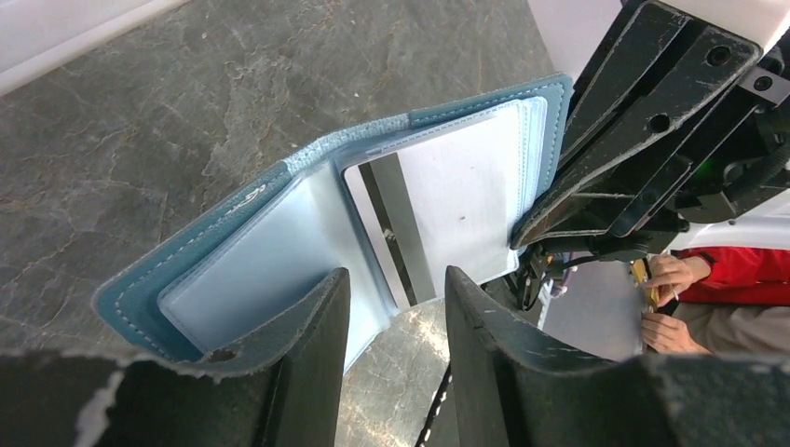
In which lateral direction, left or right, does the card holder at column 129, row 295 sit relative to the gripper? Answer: Left
